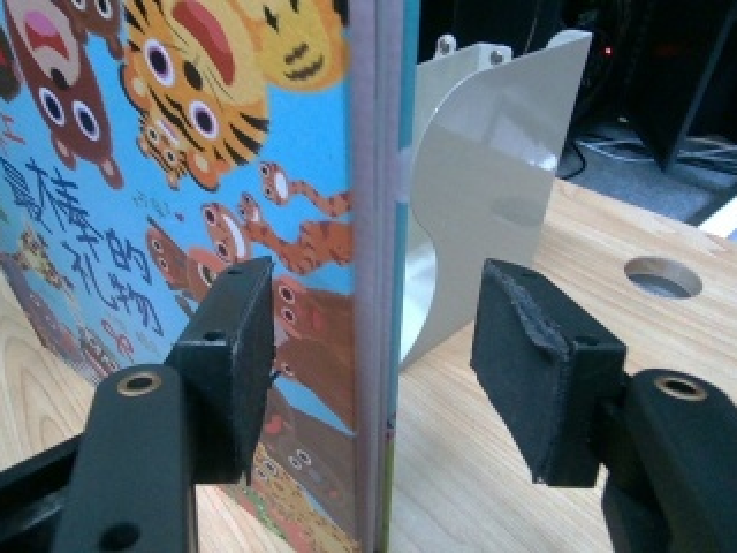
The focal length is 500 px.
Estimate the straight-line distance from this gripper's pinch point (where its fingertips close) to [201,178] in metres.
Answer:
0.05

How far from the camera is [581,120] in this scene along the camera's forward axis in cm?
188.4

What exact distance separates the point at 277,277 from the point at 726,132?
2155mm

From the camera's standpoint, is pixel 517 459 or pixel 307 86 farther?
pixel 517 459

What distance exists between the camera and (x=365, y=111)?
0.09 m

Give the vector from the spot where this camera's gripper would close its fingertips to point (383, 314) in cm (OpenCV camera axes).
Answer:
(0.4, 0.2, 0.5)

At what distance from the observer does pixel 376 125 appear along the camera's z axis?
0.09 metres

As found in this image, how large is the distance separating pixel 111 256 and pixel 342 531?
0.429 feet

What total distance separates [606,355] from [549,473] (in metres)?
0.02

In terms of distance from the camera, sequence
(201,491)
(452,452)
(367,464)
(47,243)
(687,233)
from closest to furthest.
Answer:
1. (367,464)
2. (47,243)
3. (201,491)
4. (452,452)
5. (687,233)

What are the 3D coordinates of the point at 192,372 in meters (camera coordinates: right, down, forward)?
(-0.025, 0.013, 0.068)

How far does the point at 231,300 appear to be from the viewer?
0.08m

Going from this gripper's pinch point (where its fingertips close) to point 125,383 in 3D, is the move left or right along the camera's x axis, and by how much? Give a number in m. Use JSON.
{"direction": "left", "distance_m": 0.031}

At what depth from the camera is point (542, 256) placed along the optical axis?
402mm

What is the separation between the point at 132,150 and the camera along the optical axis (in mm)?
118

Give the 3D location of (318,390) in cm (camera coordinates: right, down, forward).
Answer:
(-1.4, 3.2, 13.9)

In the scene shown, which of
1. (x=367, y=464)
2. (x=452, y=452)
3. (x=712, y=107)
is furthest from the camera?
(x=712, y=107)

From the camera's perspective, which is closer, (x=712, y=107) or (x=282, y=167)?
(x=282, y=167)

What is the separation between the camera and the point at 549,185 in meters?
0.33

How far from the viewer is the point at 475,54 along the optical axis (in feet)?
1.06

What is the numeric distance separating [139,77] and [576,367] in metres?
0.11

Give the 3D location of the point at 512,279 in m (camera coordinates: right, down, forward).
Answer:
(0.026, 0.001, 0.095)

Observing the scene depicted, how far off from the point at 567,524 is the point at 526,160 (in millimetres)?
187

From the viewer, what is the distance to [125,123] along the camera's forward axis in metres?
0.11

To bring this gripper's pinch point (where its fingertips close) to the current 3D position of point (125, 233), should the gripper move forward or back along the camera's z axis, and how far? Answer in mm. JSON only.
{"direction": "forward", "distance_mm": 48}

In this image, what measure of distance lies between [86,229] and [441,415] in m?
0.21

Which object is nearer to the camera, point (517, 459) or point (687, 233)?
point (517, 459)
